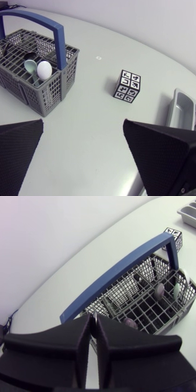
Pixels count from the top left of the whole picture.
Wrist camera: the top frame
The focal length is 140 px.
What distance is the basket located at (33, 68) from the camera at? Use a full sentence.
In camera coordinates, the basket located at (33, 68) has a depth of 23.1 cm.
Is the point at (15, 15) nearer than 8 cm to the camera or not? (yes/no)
No
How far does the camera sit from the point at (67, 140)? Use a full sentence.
The point at (67, 140) lies at roughly 29.6 cm from the camera.
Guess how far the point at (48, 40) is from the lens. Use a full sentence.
Relative to the camera, the point at (48, 40) sits at a depth of 31.0 cm.
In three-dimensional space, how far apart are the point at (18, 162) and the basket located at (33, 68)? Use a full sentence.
The distance from the point at (18, 162) to the basket located at (33, 68) is 20.7 cm.
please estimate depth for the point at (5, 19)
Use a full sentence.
The camera sees the point at (5, 19) at a depth of 57.7 cm.
